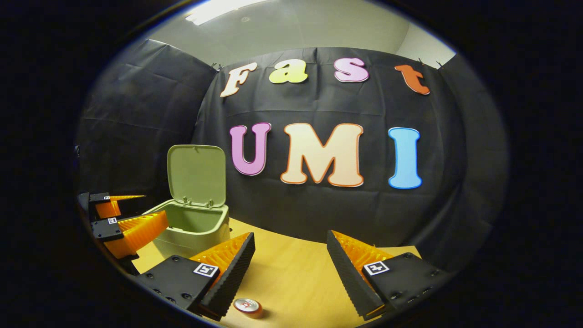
Is the spot at <233, 225> or is the spot at <349, 228> the farther one from the camera?
spot at <233, 225>
Can you tell how much farther the camera is from the spot at <229, 110> than from the spot at <348, 158> in metres? Number only.
0.212
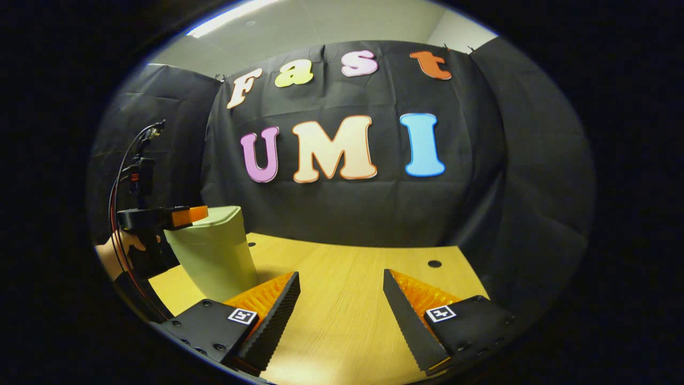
Is the spot at <352, 256> or is the spot at <229, 258> the farther one from the camera?
spot at <352, 256>
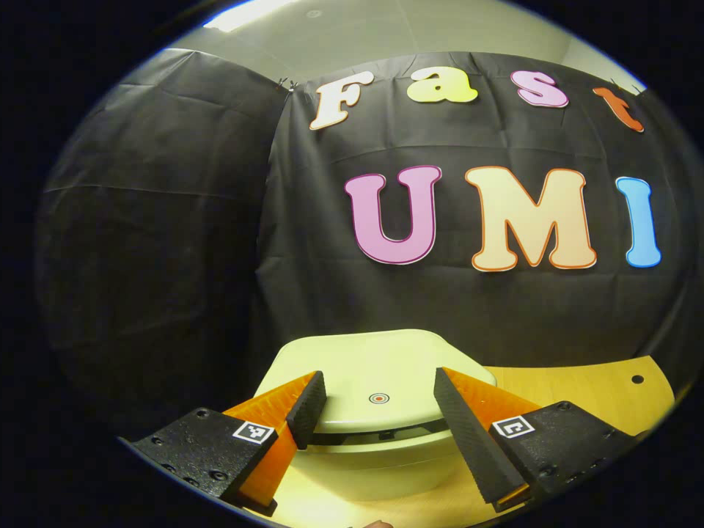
Is the spot at <479, 243> or is the spot at <298, 195> the farther one from the camera?
spot at <298, 195>
